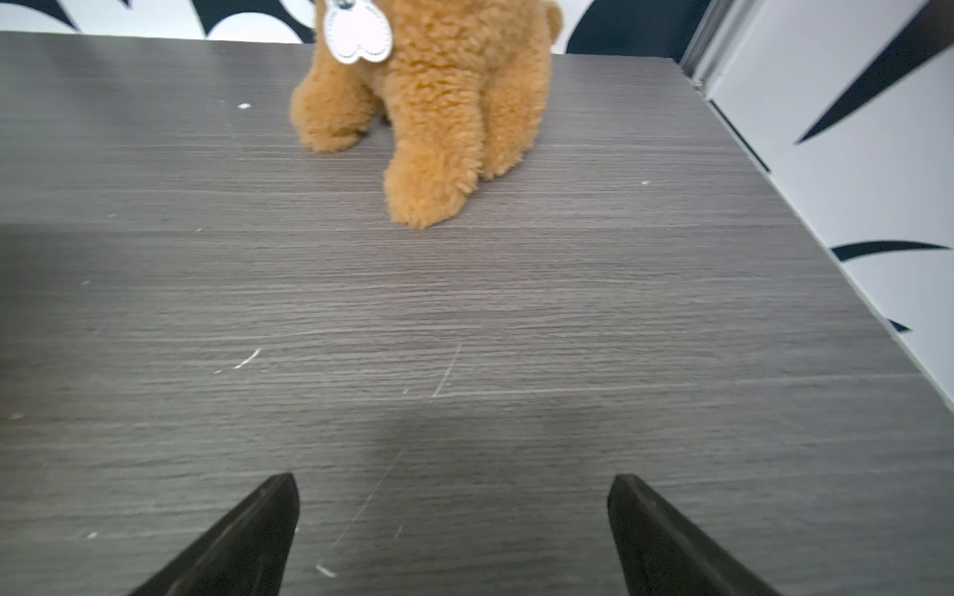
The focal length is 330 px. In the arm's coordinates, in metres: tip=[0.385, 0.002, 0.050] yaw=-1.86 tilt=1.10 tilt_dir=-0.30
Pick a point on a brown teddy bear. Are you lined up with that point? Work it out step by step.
Brown teddy bear: at (452, 69)
Going straight down, the gripper lands at: (463, 508)
Error right in the picture ≈ -0.008 m
Error up in the picture ≈ 0.173 m
Picture right, in the arm's axes = (cos(yaw), sin(yaw)) = (cos(-1.86), sin(-1.86)) = (-0.285, -0.958)
Picture up, in the arm's axes = (-sin(yaw), cos(yaw)) = (0.958, -0.285)
Move = error right × picture right + error up × picture up = -0.008 × (-0.285, -0.958) + 0.173 × (0.958, -0.285) = (0.168, -0.042) m
Target = tip + move = (0.385, 0.002) + (0.168, -0.042) = (0.553, -0.040) m
Length of the move = √(0.168² + (-0.042)²) = 0.173 m
Lined up (within 0.02 m)? 0.173 ≥ 0.02, so no
